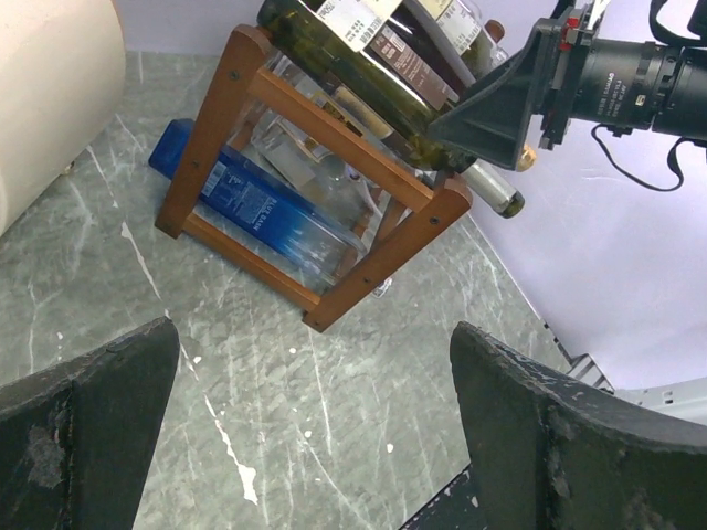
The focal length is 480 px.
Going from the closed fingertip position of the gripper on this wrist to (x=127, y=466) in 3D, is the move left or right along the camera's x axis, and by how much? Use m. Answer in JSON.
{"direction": "left", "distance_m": 0.039}

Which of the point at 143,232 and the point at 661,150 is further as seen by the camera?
the point at 661,150

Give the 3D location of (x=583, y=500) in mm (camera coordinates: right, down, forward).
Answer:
(33, 34, 70)

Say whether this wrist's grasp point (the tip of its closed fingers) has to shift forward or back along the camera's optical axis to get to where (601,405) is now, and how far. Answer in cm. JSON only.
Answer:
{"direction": "back", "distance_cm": 6.7}

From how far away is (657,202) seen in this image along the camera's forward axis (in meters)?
0.74

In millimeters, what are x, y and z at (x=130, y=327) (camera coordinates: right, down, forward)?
(-222, 62, 464)

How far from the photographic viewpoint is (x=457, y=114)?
369mm

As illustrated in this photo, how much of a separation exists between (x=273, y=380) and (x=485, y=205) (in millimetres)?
588

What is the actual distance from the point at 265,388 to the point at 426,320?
0.28 metres

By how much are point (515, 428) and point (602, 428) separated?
3.0 centimetres

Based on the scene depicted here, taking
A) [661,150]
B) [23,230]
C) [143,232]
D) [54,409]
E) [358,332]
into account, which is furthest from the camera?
[661,150]

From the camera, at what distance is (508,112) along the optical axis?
34.8cm

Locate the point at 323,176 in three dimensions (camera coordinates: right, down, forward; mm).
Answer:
(-42, -121, 652)

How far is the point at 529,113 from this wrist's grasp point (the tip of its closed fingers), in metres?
0.27

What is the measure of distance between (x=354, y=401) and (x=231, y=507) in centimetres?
18.3

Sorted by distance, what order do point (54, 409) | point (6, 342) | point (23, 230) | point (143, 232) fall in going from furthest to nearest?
point (143, 232) > point (23, 230) > point (6, 342) > point (54, 409)

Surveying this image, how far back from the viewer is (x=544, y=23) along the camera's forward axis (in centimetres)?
30.4

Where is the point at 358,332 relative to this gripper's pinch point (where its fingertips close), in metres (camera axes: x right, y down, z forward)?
(0.019, 0.069, 0.468)

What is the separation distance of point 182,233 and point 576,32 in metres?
0.43

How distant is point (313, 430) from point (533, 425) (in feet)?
1.51

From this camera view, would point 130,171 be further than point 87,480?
Yes

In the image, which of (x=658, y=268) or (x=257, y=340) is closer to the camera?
(x=257, y=340)

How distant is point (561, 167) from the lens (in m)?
0.82

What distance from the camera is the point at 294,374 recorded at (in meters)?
0.54

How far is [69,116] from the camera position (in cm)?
35.5

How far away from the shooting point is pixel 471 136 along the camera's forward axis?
37.4 cm

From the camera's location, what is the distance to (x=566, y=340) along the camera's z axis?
2.877 feet
